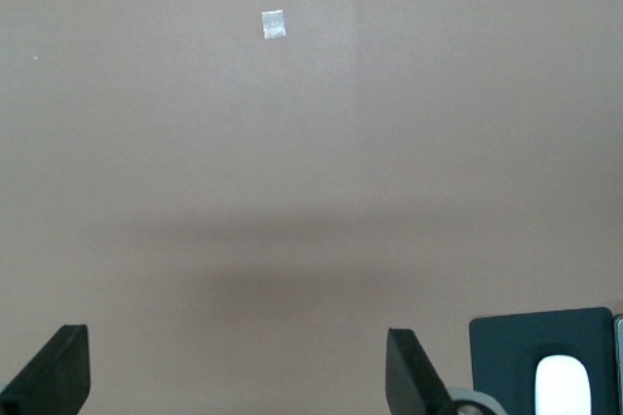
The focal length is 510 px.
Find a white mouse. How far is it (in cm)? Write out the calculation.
Location: (561, 386)
Edges: (535, 397), (591, 397)
Span in pixels = 591 - 535 = 56 px
Actual span: about 6.1 cm
Depth = focal length * actual span / span in pixels = 510 * 6.1 / 56 = 55.6 cm
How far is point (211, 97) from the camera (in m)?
0.582
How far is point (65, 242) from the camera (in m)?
0.605
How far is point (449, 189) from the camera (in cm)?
57.6
